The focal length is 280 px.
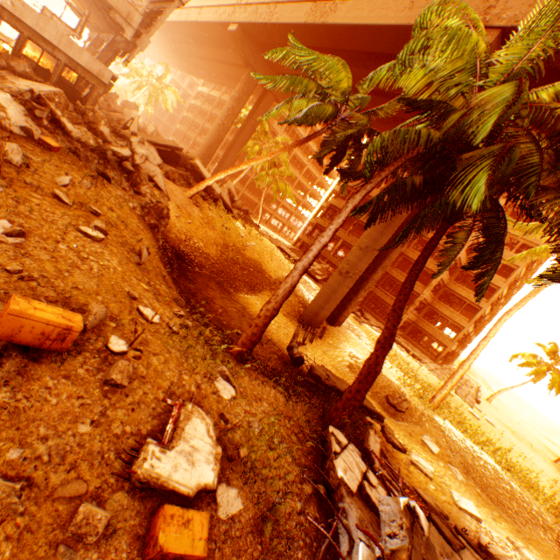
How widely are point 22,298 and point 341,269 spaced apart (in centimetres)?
1660

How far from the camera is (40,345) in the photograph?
3.22 meters

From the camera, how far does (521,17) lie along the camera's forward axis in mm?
12203

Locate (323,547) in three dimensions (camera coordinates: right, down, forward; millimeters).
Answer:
(518, 3198, 3350)

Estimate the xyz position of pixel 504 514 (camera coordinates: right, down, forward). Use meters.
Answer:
(10.03, 10.49, 12.51)

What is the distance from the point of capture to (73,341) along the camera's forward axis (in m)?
3.41

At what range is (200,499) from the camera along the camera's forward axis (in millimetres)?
3227

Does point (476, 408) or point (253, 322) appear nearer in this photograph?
point (253, 322)

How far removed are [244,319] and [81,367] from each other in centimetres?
1010

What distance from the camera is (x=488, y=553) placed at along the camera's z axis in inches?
320

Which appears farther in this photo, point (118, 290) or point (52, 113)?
point (52, 113)

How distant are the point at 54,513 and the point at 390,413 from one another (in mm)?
15256

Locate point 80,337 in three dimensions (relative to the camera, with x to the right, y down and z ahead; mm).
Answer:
(-2722, 784, 3828)

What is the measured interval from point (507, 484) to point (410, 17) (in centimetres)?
2500

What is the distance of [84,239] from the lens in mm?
5578

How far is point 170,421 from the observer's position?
3.60 m

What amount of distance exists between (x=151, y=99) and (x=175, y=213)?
126 feet

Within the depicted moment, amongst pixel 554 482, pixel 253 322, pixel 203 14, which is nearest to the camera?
pixel 253 322

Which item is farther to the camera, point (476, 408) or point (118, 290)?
point (476, 408)

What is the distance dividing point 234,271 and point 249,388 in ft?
43.3

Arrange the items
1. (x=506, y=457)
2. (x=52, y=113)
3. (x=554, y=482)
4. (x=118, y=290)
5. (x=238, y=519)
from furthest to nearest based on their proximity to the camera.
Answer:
(x=554, y=482) > (x=506, y=457) > (x=52, y=113) > (x=118, y=290) > (x=238, y=519)

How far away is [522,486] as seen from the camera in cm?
1427

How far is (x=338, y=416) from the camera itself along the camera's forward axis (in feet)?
22.8
